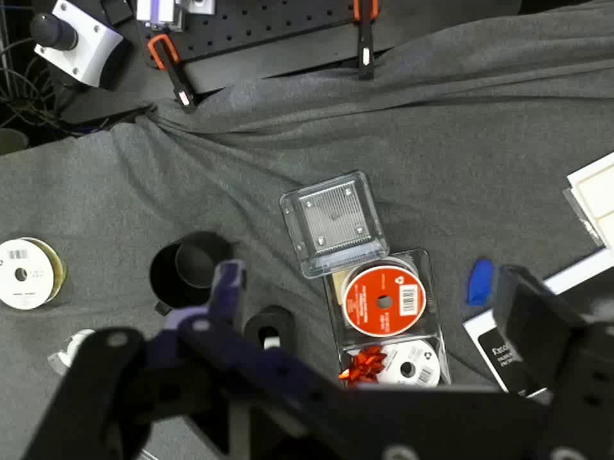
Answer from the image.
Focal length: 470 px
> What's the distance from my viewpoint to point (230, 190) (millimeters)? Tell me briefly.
Point (230, 190) appears at a camera distance of 624 millimeters.
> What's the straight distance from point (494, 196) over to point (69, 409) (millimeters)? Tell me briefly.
Point (494, 196) and point (69, 409) are 593 millimeters apart.
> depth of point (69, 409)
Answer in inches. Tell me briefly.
The distance between the lens and point (69, 409) is 3.3 inches.
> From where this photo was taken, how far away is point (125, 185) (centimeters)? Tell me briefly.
Relative to the camera, point (125, 185) sits at a depth of 63.7 centimeters.
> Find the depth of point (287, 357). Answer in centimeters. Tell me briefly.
The camera sees point (287, 357) at a depth of 9.5 centimeters.
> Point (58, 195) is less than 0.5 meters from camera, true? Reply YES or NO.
NO
